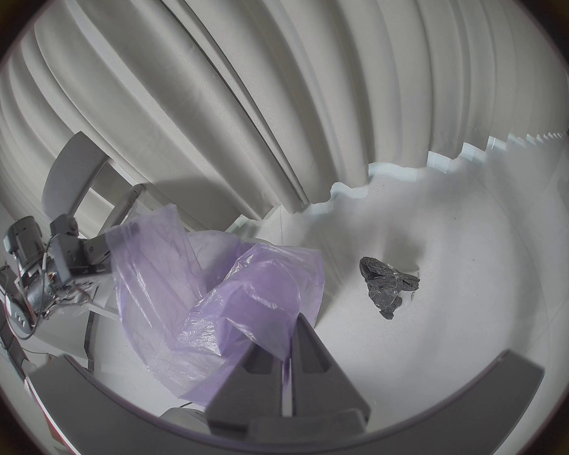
- Depth check: is pixel (253, 101) in front of pixel (307, 185) from the camera's point of view? Yes or no?
- Yes.
- which one is more distant pixel (384, 164) or pixel (259, 91)
- Pixel (384, 164).
- Estimate depth: pixel (192, 189). In centimetres, please. No need to be exact.
- 55 centimeters.
